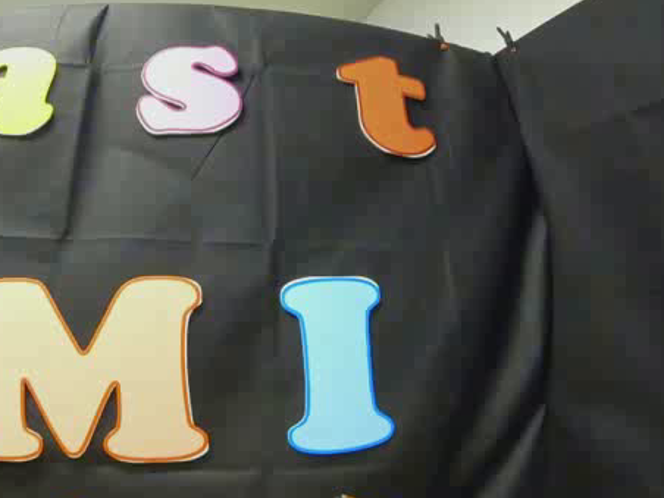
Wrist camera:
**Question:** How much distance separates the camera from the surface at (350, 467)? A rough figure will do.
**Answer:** The surface at (350, 467) sits 65 cm from the camera.

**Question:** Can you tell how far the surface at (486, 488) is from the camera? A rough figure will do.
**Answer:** The range from the camera to the surface at (486, 488) is 69 cm.

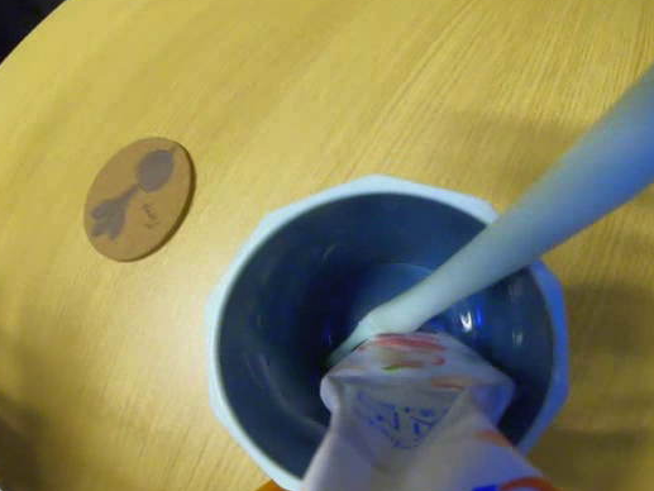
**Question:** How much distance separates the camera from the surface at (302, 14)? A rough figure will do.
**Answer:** The surface at (302, 14) sits 26 cm from the camera.

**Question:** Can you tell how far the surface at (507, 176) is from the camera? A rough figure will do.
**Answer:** The range from the camera to the surface at (507, 176) is 19 cm.

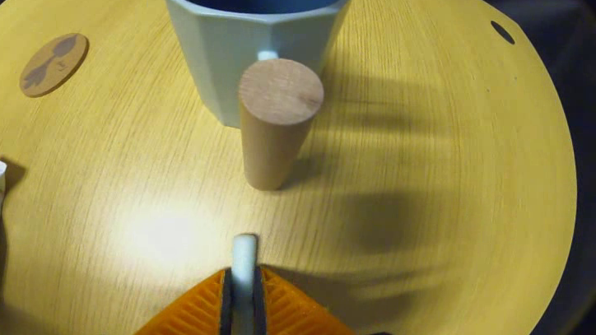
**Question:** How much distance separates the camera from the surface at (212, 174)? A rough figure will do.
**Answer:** The surface at (212, 174) sits 15 cm from the camera.

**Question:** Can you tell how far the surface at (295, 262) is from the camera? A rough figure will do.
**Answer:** The range from the camera to the surface at (295, 262) is 14 cm.

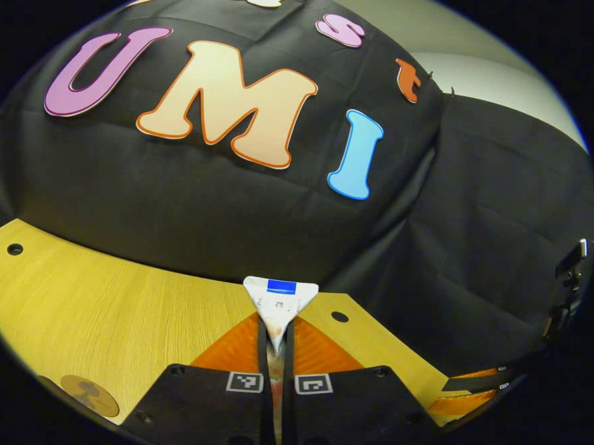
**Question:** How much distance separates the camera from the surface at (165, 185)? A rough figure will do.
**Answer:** The surface at (165, 185) sits 37 cm from the camera.

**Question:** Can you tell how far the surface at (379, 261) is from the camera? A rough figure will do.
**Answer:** The range from the camera to the surface at (379, 261) is 76 cm.

